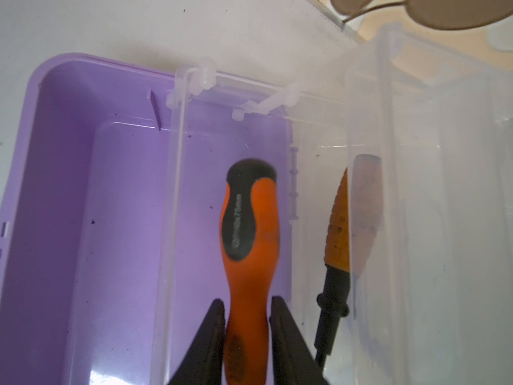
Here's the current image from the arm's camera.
Work out how far the gripper fingertips are from the amber handle @ <340, 226>.
Answer: About 0.067 m.
Give the horizontal offset in the image from the fingertips to the orange-and-black screwdriver @ <248, 217>.
Answer: About 0.002 m to the right, I think.
How far forward along the tool axis does the orange-and-black screwdriver @ <248, 217> sit relative to the gripper's fingertips?
Answer: 0.010 m.
in gripper frame, up/down to the orange-and-black screwdriver @ <248, 217>?
Answer: You need 0.039 m up.
